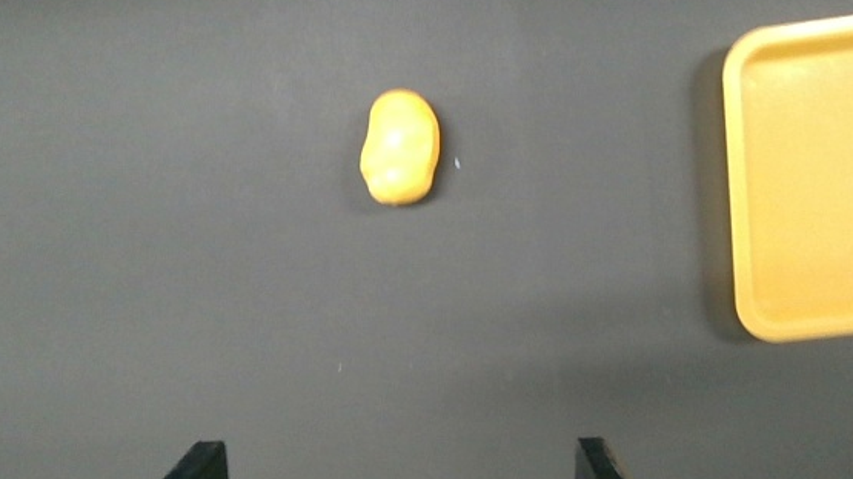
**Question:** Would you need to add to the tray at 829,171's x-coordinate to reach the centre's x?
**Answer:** no

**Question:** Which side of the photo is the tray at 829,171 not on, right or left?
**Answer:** left

